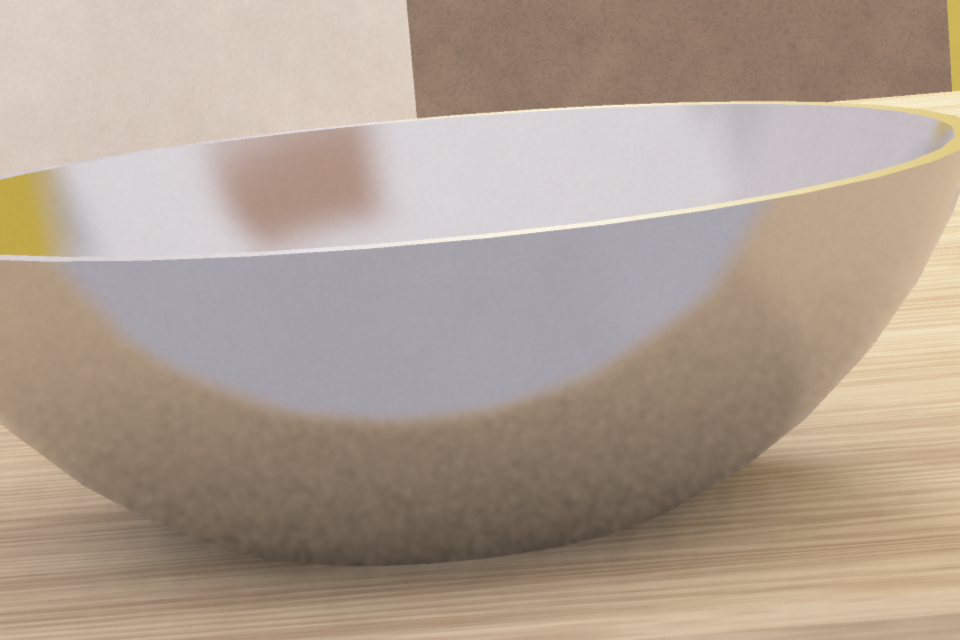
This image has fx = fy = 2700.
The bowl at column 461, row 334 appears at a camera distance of 288mm.
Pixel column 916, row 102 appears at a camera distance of 826mm.
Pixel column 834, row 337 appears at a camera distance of 317mm.
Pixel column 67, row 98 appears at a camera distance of 546mm.
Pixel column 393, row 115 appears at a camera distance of 593mm.
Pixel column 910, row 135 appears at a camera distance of 367mm.
